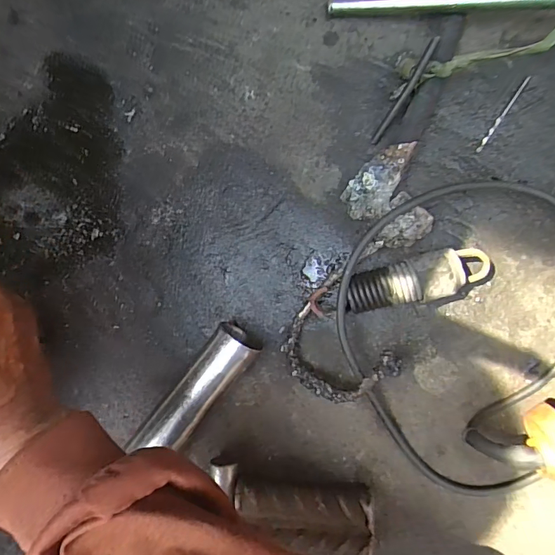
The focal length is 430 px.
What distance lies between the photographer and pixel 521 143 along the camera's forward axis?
29.9cm

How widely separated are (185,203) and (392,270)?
0.532 feet

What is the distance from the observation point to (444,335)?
12.02 inches

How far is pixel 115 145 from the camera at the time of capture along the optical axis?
0.336 m

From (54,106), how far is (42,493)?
28.7 centimetres

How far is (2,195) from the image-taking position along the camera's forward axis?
34.8 centimetres

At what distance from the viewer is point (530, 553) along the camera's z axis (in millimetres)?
296

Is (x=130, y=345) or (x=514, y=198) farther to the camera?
(x=130, y=345)

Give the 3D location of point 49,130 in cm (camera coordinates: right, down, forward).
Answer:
(-18.1, -11.7, 34.4)

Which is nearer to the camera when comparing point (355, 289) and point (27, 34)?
point (355, 289)

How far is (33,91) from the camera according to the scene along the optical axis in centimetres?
34.7

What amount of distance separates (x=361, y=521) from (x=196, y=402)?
136 millimetres

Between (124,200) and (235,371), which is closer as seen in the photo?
(235,371)

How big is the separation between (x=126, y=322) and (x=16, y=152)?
0.165 m

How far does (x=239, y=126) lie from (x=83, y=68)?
0.136 metres

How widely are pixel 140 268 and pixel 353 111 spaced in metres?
0.200

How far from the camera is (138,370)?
335 mm

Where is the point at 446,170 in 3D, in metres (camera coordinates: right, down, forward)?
(0.119, -0.076, 0.305)

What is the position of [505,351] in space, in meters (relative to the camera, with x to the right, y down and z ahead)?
(0.157, 0.051, 0.297)

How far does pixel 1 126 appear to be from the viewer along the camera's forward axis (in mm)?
349

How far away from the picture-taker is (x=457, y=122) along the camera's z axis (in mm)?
304
